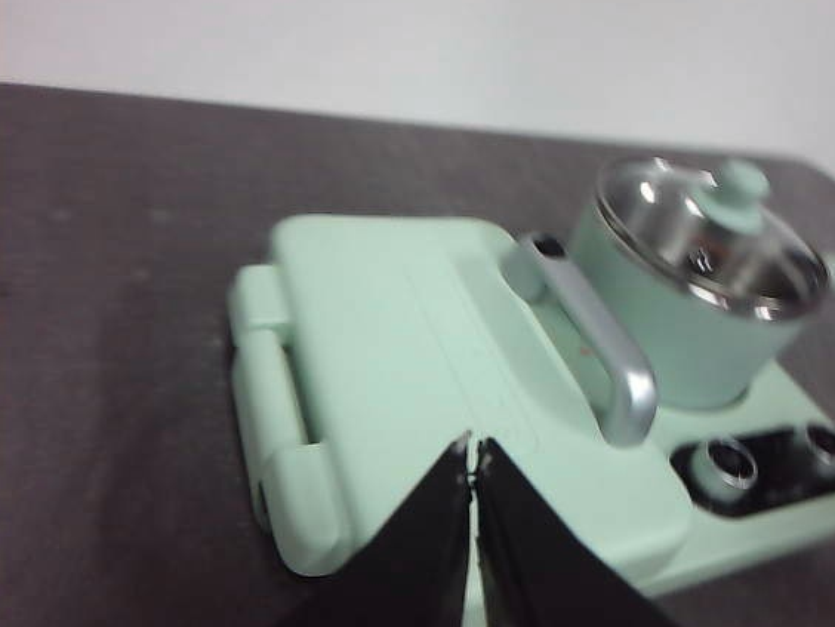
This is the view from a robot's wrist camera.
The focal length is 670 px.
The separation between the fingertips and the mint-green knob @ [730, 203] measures 33.7 cm.
